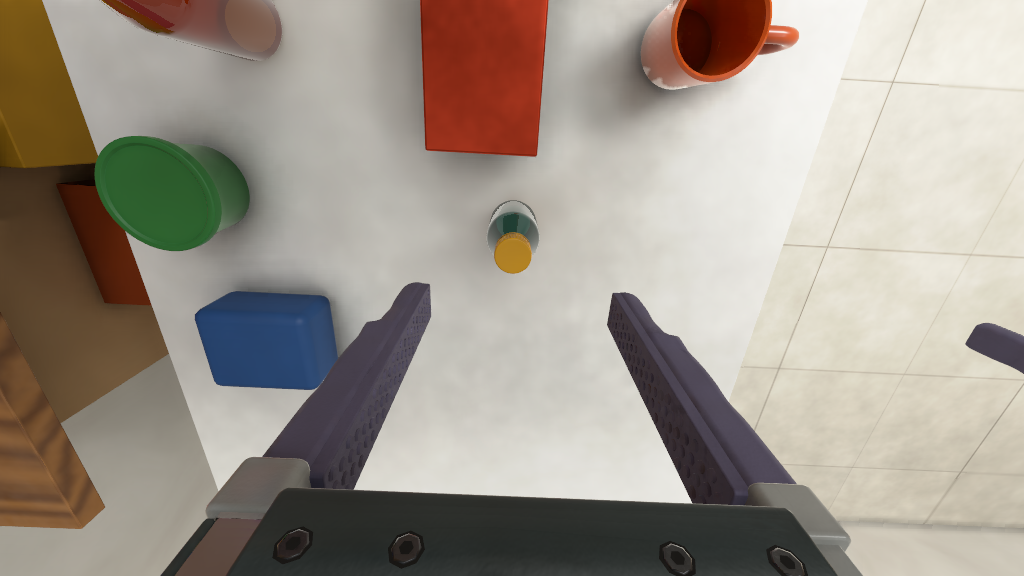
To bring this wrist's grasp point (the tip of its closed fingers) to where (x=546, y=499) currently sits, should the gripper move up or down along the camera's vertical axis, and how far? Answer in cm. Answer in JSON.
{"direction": "down", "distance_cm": 2.6}

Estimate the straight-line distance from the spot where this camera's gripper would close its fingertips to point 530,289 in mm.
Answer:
237

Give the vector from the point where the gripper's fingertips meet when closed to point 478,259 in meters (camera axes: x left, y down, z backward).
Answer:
(0.039, -0.038, -0.223)

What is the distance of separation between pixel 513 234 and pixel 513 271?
28mm

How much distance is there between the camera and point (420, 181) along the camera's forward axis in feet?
1.183

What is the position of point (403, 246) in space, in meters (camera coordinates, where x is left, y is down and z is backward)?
(0.113, -0.043, -0.386)

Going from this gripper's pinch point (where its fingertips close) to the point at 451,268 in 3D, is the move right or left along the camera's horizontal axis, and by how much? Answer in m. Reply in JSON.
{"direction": "left", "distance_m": 0.068}

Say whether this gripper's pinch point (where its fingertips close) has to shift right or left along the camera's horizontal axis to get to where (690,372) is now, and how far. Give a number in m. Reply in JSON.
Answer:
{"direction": "right", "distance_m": 0.049}

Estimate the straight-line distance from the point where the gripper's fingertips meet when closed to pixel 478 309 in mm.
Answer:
250

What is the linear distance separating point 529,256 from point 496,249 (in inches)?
0.98

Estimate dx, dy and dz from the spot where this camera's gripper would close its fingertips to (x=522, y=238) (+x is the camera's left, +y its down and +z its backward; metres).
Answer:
(-0.004, -0.044, -0.106)

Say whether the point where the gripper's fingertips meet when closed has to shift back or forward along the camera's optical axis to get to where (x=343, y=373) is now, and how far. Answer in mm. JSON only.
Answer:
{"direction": "back", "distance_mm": 67}

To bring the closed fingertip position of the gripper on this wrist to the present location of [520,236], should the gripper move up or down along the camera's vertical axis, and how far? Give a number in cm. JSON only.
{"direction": "up", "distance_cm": 4.6}

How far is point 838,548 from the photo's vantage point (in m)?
0.064

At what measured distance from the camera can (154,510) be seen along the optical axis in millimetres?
1260

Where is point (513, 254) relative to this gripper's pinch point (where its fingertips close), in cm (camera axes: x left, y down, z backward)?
(0.3, -3.2, -10.4)

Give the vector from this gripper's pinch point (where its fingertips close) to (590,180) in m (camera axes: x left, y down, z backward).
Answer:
(-0.072, -0.112, -0.191)

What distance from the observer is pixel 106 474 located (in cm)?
109.9

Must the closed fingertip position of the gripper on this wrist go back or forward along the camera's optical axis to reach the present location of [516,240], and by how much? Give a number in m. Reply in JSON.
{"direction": "forward", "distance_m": 0.100}

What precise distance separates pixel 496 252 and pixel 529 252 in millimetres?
24
